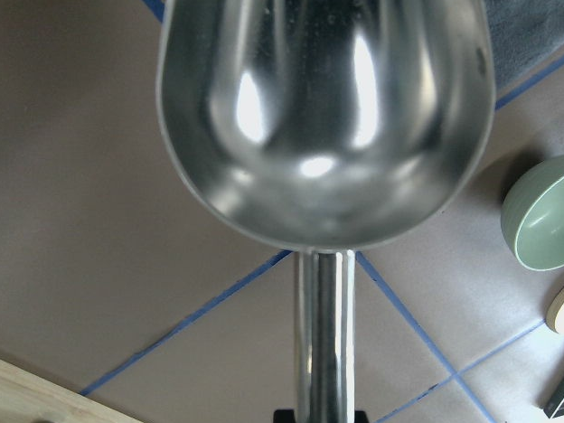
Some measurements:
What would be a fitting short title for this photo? Metal scoop above a tiled surface
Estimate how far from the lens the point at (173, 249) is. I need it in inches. Around 15.4 inches
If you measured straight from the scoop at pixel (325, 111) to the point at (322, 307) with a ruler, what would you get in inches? Around 2.3 inches
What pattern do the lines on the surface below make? Blue lines cross the surface and divide it into large tiles.
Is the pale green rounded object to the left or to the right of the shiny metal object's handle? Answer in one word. Right
